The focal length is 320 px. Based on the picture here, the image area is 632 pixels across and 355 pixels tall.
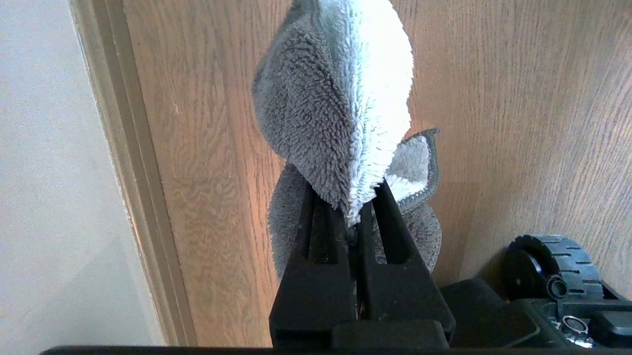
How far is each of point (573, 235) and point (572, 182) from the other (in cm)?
10.1

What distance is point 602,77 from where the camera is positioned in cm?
42.9

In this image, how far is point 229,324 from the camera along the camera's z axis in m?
0.631

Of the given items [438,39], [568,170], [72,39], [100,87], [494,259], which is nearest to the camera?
[72,39]

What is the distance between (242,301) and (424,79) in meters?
0.493

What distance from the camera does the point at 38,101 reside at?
30.1 centimetres

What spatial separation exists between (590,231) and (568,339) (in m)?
0.290

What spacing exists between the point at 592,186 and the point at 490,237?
167 millimetres

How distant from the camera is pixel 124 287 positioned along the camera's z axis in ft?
1.464

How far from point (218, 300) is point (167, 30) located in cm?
45.9

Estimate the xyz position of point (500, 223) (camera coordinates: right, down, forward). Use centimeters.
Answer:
(30.6, 6.6, 52.8)

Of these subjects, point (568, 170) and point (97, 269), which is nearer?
point (97, 269)

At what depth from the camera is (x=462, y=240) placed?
544mm

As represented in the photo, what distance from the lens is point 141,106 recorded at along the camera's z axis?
44.4 cm

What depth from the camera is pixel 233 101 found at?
1.479 feet

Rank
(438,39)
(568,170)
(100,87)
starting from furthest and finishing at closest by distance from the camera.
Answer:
(568,170) > (438,39) > (100,87)

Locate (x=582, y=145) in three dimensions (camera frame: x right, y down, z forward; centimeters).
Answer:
(39.3, -5.7, 46.9)

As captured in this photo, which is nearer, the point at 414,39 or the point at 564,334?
the point at 564,334

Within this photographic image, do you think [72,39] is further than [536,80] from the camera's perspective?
No

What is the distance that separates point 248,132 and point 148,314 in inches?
12.97

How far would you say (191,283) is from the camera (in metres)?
0.587

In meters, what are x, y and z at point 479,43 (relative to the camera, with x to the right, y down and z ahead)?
(0.213, -0.183, 0.416)

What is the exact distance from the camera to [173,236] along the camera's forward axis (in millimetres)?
543
